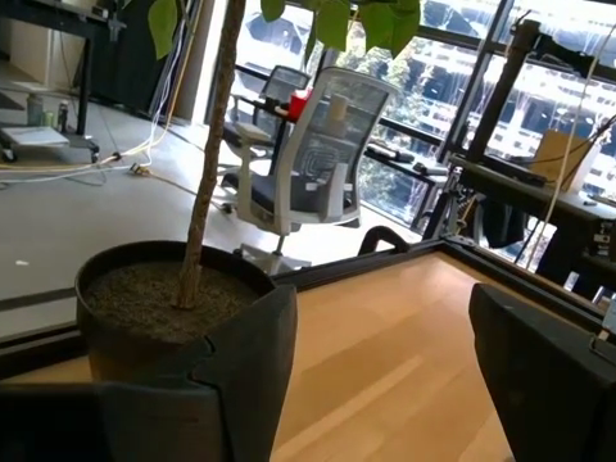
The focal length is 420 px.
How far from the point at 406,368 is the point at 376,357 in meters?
0.033

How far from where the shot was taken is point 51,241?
2.248 m

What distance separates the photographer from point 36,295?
184.4cm

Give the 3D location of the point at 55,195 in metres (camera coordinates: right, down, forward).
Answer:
(-1.577, -0.221, 2.751)

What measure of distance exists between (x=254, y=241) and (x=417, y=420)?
2451 mm

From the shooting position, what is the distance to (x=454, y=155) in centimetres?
120.8

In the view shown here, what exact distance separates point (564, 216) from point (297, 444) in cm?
96.8

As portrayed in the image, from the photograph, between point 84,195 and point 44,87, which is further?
point 44,87

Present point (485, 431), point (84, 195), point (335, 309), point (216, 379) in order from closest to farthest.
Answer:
1. point (216, 379)
2. point (485, 431)
3. point (335, 309)
4. point (84, 195)

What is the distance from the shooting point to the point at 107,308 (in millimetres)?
258

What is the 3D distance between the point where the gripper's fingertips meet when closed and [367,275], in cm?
51.7

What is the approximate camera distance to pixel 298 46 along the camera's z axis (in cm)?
382.1

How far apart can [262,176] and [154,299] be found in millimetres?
1648

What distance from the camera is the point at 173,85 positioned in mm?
4504

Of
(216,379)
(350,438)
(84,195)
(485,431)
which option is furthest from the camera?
(84,195)

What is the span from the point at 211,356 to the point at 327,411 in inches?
11.97

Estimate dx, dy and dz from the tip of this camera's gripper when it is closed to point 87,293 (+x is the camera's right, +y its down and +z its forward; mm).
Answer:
(-153, 18, 156)

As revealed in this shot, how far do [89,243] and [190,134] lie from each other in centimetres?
258.3

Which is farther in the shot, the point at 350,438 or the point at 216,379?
the point at 350,438

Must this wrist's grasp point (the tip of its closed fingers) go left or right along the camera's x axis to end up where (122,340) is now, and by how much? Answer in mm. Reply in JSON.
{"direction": "left", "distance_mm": 116}

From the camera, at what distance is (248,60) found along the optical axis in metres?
4.044

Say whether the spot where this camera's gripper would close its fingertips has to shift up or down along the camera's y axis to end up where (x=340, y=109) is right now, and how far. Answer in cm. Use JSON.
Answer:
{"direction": "up", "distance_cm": 52.2}

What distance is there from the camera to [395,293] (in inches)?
23.16

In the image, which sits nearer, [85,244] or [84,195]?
[85,244]

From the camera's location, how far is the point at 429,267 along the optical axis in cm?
72.1

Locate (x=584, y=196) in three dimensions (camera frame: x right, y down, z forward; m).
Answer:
(0.806, -0.100, 1.137)

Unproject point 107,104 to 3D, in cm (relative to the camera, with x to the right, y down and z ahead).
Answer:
(-213.5, -135.3, 464.7)
